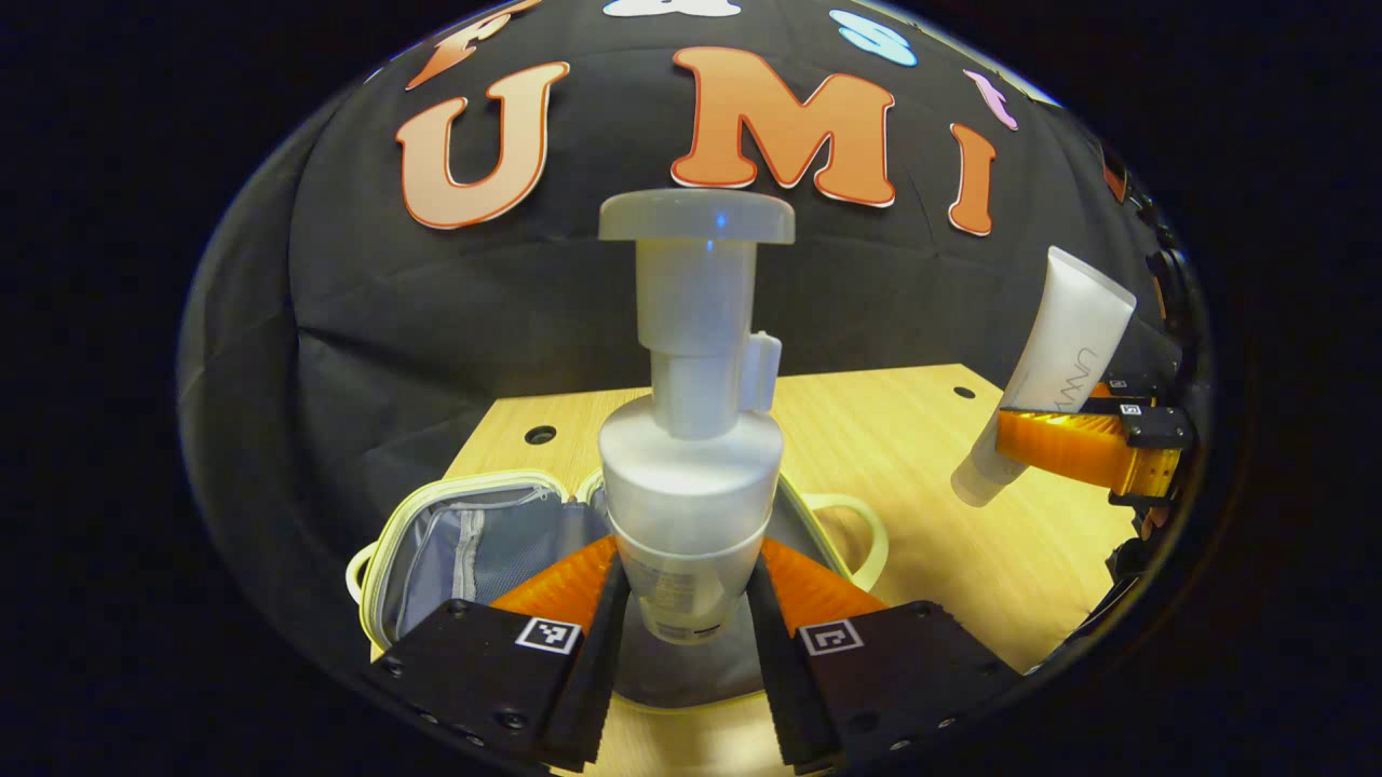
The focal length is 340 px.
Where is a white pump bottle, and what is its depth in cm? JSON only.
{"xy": [693, 438], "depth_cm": 8.1}
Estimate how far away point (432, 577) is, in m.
0.232
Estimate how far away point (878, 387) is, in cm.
64.3
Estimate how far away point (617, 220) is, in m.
0.062
